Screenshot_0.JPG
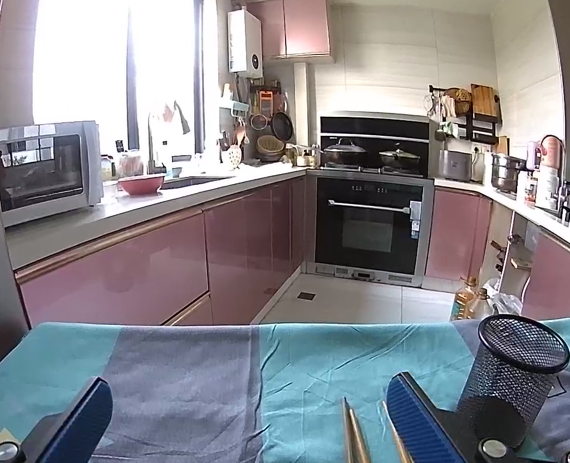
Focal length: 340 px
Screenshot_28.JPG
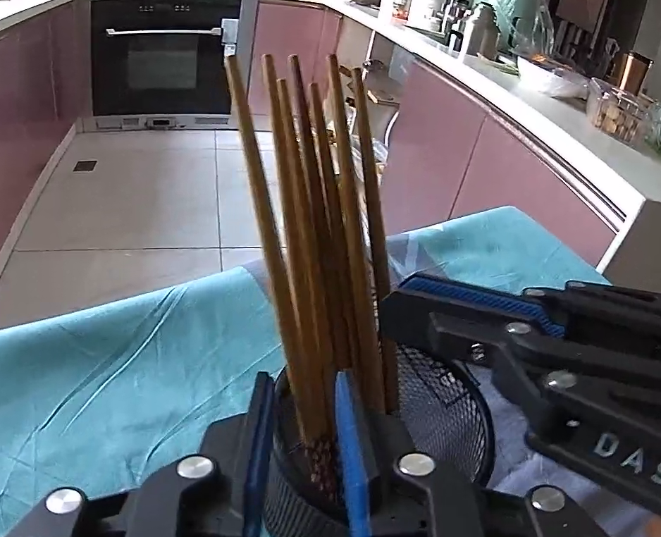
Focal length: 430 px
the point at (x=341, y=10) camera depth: 62 inches
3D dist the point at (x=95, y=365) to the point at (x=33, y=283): 48 inches
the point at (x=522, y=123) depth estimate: 28 inches
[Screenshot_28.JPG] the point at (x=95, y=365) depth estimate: 9 inches
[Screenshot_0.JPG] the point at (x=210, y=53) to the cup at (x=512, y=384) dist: 101 inches
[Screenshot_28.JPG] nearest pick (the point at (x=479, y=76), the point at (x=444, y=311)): The point at (x=444, y=311)
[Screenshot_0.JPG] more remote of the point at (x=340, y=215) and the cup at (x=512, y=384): The point at (x=340, y=215)
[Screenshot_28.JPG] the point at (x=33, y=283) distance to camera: 45 inches
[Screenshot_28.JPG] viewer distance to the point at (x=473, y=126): 34 inches
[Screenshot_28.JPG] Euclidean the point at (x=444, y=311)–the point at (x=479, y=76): 33 inches
